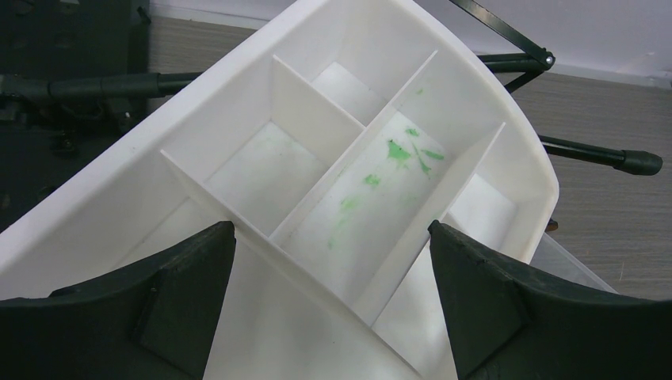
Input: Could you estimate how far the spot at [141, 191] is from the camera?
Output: It's 5 in away.
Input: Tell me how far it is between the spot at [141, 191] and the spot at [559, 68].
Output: 25 in
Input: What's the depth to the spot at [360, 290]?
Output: The depth is 7 in.
